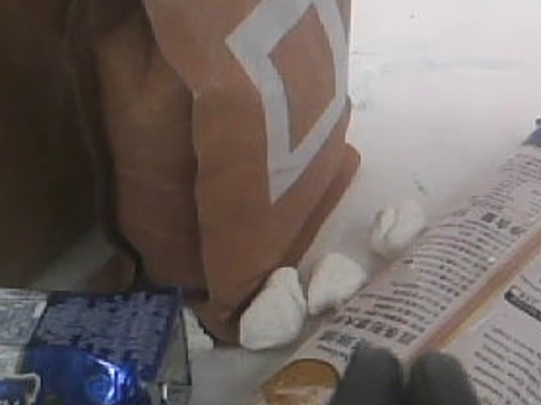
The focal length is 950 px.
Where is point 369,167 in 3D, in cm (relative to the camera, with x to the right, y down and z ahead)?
(4.5, -1.6, 43.8)

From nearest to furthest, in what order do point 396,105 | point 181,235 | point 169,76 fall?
point 169,76
point 181,235
point 396,105

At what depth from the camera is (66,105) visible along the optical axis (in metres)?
0.385

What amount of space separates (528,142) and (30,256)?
0.698 feet

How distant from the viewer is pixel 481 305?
12.78 inches

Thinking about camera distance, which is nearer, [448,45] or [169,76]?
[169,76]

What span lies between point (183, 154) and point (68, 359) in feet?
0.228

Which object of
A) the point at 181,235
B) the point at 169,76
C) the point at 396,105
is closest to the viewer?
the point at 169,76

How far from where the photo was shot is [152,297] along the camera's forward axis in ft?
1.010

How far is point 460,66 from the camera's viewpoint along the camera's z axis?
0.505 meters

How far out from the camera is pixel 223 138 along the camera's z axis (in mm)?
306

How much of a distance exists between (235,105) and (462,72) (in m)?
0.231

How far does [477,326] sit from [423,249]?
4.7 cm

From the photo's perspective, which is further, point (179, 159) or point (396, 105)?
point (396, 105)

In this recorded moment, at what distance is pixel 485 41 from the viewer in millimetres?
527

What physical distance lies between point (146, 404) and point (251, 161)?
86 millimetres

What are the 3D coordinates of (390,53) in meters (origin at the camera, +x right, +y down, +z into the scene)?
(0.066, -0.082, 0.519)

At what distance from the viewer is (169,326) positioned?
29.6cm

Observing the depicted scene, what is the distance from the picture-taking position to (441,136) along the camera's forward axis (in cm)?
45.4

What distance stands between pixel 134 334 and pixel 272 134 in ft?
0.267

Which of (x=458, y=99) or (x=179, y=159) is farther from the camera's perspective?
(x=458, y=99)

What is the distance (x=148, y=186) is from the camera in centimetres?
32.1

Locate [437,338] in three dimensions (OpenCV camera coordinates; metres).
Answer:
(0.054, 0.045, 0.310)
